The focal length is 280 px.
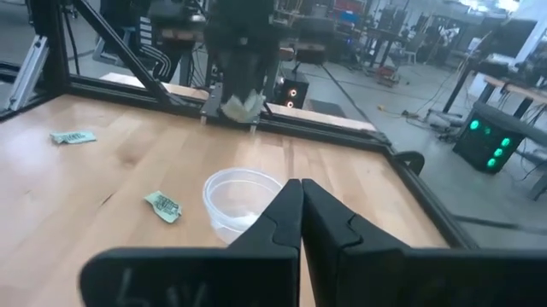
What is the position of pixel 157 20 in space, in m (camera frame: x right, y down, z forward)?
(-0.115, -0.130, 0.273)

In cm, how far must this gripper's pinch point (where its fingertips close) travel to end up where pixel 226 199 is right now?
27.2

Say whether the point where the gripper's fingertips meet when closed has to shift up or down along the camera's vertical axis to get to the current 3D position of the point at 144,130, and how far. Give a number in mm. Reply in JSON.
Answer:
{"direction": "up", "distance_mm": 58}

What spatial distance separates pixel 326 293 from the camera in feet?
0.245

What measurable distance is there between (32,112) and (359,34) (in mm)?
4855

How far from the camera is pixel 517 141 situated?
2780 millimetres

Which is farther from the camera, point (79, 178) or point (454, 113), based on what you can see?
point (454, 113)

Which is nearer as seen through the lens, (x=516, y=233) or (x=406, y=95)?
(x=516, y=233)

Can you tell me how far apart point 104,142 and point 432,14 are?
5170mm

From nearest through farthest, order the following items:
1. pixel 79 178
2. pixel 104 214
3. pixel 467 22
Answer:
1. pixel 104 214
2. pixel 79 178
3. pixel 467 22

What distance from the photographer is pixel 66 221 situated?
1.003 ft

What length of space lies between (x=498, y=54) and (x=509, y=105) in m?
0.636

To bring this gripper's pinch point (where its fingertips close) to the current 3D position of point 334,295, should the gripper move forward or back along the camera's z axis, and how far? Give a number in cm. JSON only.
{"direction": "back", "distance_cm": 4.1}

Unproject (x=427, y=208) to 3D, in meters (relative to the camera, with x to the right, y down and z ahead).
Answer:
(0.266, 0.097, 0.474)

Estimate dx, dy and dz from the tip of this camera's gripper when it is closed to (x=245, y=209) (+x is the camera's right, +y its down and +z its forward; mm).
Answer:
(-48, 59, 266)

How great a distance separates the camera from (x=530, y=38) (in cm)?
306.8

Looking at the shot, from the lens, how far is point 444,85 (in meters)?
4.253

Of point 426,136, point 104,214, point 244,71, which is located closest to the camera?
point 244,71

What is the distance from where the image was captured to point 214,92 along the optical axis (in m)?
0.679

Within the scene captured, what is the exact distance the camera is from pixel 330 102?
3.561m

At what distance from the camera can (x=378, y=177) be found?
1.793ft

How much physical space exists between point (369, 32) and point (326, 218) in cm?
513.3

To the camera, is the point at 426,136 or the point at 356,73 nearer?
the point at 426,136

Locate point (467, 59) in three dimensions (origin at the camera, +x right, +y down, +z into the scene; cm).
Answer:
(257.3, -123.4, 365.0)

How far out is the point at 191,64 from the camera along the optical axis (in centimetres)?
192.7

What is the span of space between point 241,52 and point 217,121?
1.102 ft

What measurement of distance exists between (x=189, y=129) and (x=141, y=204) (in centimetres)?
23.5
